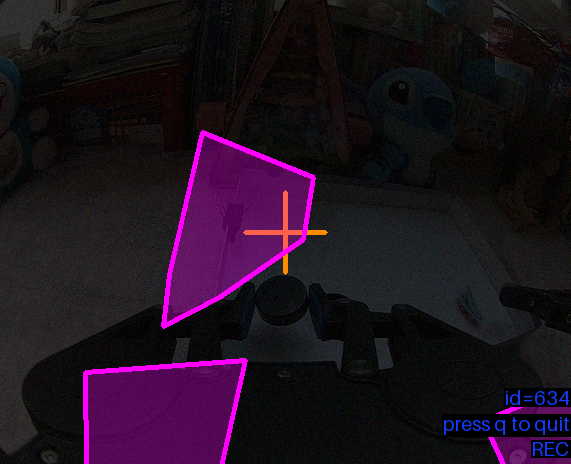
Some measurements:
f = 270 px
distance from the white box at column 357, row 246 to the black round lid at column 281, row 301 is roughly 142 mm
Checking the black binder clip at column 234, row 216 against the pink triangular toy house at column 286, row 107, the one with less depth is the black binder clip.
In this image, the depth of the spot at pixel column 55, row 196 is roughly 261 mm.
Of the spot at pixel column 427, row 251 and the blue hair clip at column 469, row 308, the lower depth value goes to the blue hair clip at column 469, row 308.
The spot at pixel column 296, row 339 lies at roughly 178 mm from the camera.
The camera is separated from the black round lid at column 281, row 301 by 145 mm.
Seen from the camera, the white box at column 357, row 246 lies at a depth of 263 mm.
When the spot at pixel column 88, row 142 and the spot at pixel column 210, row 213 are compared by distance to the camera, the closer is the spot at pixel column 210, row 213.
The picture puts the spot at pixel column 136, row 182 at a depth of 302 mm.
